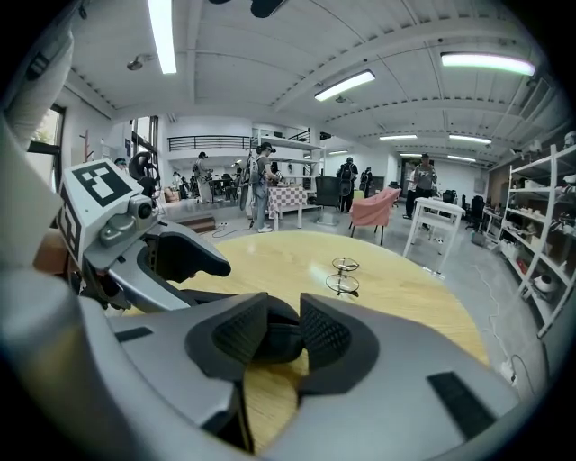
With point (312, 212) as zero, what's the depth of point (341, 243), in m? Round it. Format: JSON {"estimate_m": -3.4}
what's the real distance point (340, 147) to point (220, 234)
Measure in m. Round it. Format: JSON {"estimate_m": 5.6}
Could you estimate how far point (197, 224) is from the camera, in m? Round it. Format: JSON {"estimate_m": 2.4}
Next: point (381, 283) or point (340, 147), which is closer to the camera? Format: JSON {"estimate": "point (381, 283)"}
